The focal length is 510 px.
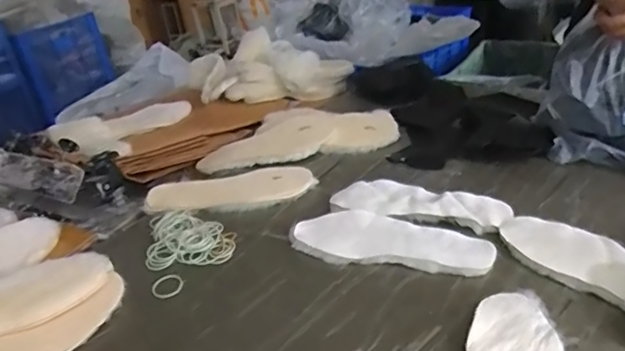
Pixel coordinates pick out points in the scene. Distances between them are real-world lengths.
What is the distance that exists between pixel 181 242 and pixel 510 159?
21.95 inches

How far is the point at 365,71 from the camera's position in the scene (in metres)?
1.273

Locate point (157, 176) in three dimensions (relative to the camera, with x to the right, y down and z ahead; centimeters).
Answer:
(-29.0, 0.2, 95.8)

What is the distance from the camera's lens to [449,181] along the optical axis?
0.862 meters

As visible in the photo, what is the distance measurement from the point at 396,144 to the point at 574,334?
1.606 ft

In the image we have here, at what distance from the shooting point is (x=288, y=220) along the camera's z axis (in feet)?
2.717

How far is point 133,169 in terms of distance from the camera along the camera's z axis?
35.92 inches

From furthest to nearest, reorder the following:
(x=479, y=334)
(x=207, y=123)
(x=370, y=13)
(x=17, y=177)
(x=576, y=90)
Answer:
(x=370, y=13), (x=207, y=123), (x=17, y=177), (x=576, y=90), (x=479, y=334)

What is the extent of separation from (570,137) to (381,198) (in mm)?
326

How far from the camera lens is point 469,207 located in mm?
750

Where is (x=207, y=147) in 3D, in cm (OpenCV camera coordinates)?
(-20.8, -5.6, 101.1)

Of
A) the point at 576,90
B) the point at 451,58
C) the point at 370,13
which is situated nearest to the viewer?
the point at 576,90

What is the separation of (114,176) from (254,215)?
258mm

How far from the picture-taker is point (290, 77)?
118.8 cm

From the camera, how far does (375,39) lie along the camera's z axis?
134.9 cm

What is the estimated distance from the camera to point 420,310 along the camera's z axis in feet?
2.007

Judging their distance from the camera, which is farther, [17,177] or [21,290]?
[17,177]

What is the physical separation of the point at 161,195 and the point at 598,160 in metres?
0.704

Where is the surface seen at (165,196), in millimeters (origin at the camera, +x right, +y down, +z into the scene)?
(-246, 34, 856)

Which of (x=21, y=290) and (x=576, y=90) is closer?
(x=21, y=290)

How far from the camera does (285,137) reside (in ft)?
3.178

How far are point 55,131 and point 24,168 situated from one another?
0.513ft
